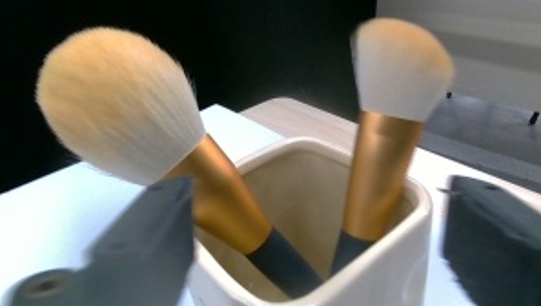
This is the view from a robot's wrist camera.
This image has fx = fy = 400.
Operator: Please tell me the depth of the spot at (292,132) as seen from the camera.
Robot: 17.9 inches from the camera.
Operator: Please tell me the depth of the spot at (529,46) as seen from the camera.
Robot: 45.4 inches from the camera.
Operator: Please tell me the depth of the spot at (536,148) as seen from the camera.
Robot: 56.4 inches from the camera.
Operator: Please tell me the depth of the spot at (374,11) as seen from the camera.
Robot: 47.0 inches from the camera.
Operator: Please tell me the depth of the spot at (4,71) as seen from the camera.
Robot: 22.7 inches from the camera.
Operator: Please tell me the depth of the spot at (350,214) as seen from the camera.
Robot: 5.7 inches from the camera.
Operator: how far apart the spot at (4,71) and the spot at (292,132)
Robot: Roughly 16.9 inches.
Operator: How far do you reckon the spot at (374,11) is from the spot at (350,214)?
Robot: Around 46.2 inches.
